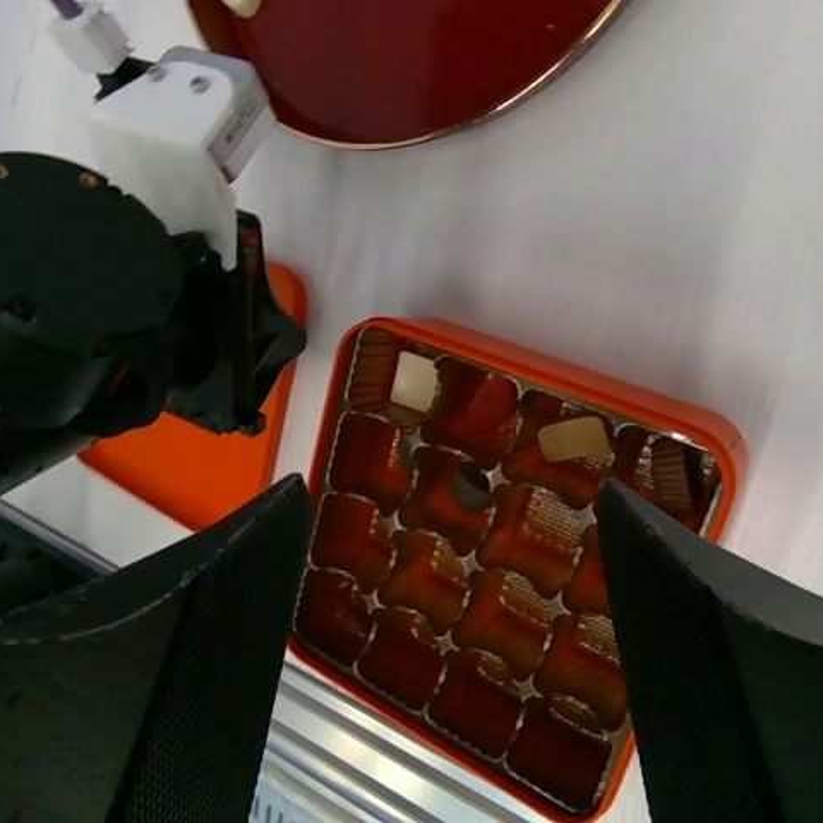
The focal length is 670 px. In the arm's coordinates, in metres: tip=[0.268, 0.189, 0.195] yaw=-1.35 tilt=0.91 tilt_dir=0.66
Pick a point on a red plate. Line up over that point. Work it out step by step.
Red plate: pixel (360, 72)
Spot straight below the gripper: (617, 434)
Error right in the picture ≈ -0.150 m
Error up in the picture ≈ 0.180 m
Picture right, in the arm's axes = (cos(yaw), sin(yaw)) = (cos(-1.35), sin(-1.35)) = (0.219, -0.976)
Picture up, in the arm's axes = (-sin(yaw), cos(yaw)) = (0.976, 0.219)
Move = error right × picture right + error up × picture up = -0.150 × (0.219, -0.976) + 0.180 × (0.976, 0.219) = (0.143, 0.186) m
Target = tip + move = (0.268, 0.189) + (0.143, 0.186) = (0.411, 0.375) m
Length of the move = √(0.143² + 0.186²) = 0.235 m
Lined up before the move (within 0.02 m)? 0.235 ≥ 0.02, so no
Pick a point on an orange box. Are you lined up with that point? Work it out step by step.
Orange box: pixel (379, 479)
Spot straight below the gripper: (617, 434)
Error right in the picture ≈ -0.132 m
Error up in the picture ≈ -0.034 m
Picture right, in the arm's axes = (cos(yaw), sin(yaw)) = (cos(-1.35), sin(-1.35)) = (0.219, -0.976)
Picture up, in the arm's axes = (-sin(yaw), cos(yaw)) = (0.976, 0.219)
Move = error right × picture right + error up × picture up = -0.132 × (0.219, -0.976) + (-0.034) × (0.976, 0.219) = (-0.062, 0.121) m
Target = tip + move = (0.268, 0.189) + (-0.062, 0.121) = (0.206, 0.310) m
Length of the move = √((-0.062)² + 0.121²) = 0.136 m
Lined up (within 0.02 m)? 0.136 ≥ 0.02, so no
